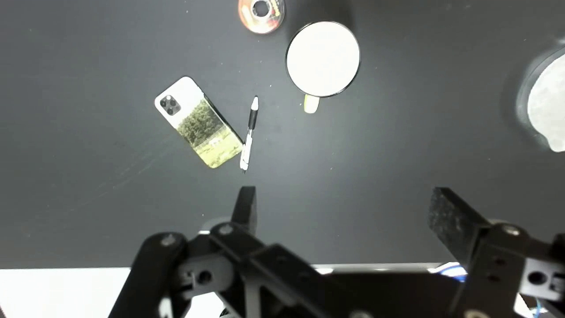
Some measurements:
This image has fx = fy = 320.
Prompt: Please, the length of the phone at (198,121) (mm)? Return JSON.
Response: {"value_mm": 150}

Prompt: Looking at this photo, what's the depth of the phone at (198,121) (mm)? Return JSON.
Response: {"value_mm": 529}

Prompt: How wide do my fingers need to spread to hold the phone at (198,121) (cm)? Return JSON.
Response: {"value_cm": 7.5}

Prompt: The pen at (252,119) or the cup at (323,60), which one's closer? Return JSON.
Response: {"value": "cup"}

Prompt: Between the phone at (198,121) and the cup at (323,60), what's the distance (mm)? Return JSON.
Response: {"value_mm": 232}

